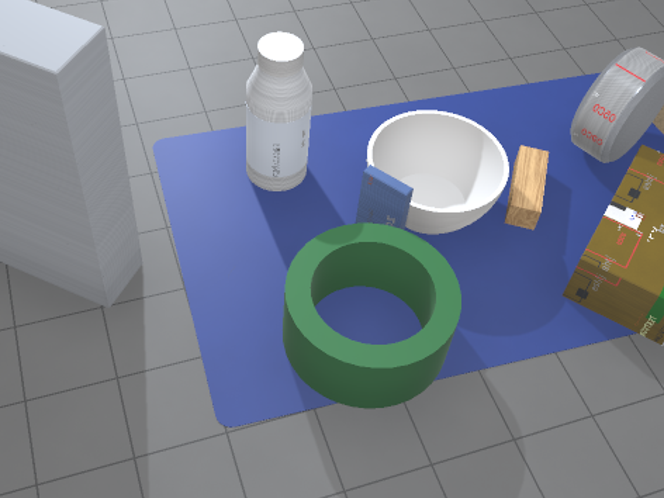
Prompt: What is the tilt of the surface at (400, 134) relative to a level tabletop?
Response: 75 degrees

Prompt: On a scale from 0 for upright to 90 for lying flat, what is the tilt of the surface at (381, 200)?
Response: 0 degrees

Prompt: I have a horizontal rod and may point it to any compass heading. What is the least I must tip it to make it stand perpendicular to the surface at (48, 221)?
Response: 0 degrees

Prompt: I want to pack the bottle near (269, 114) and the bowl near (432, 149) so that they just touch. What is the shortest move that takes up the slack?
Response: 43 mm

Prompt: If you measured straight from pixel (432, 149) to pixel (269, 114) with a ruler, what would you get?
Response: 137 mm

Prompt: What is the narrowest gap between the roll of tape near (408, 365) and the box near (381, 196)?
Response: 13 mm

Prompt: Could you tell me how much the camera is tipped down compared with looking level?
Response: 51 degrees

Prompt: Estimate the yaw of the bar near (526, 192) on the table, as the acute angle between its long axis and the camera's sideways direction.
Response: 76 degrees

